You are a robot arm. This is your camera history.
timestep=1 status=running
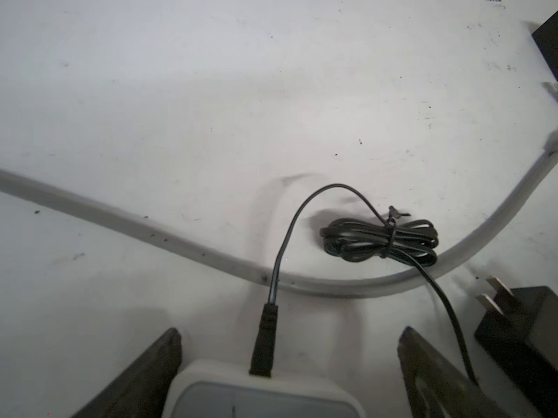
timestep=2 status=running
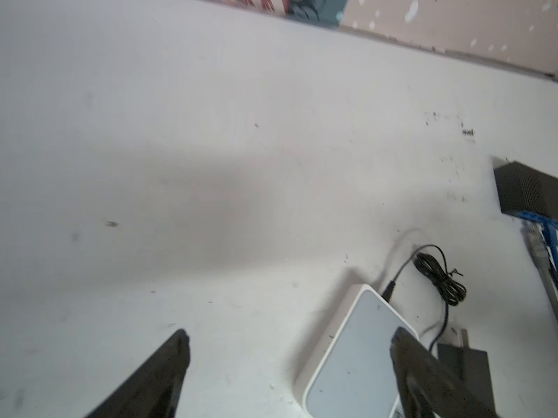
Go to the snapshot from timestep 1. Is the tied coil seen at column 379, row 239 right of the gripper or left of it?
right
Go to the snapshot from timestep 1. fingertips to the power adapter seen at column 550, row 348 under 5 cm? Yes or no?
no
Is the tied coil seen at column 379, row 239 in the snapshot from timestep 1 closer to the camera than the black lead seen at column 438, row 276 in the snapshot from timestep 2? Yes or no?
yes
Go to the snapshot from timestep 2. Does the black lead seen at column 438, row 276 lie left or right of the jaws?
right
